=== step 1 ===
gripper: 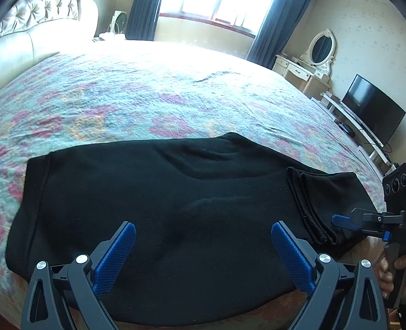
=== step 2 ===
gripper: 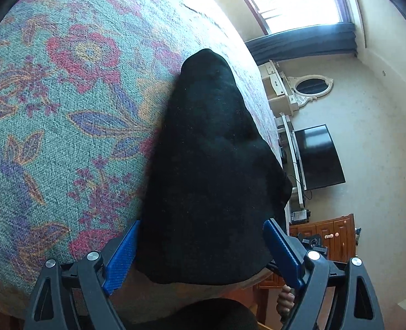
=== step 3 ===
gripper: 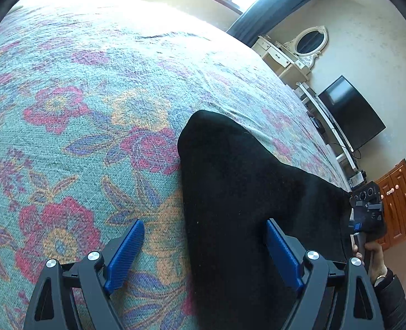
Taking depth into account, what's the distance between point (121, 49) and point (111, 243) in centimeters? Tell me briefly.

Approximately 30.9 centimetres.

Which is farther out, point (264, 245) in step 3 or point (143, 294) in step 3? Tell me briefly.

Point (264, 245) in step 3 is further away.

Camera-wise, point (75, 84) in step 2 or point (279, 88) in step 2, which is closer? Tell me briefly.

point (75, 84) in step 2

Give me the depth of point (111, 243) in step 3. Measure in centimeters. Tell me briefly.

Somewhere near 7.4 centimetres.

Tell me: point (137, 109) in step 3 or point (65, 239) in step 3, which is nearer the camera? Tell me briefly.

Point (65, 239) in step 3 is nearer the lens.

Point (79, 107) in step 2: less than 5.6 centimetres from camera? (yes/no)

No.

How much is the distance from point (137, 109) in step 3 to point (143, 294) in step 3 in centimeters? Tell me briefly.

Roughly 16.0 centimetres.

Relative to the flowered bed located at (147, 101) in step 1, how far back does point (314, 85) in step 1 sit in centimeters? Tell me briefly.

Estimated 146.8 centimetres.

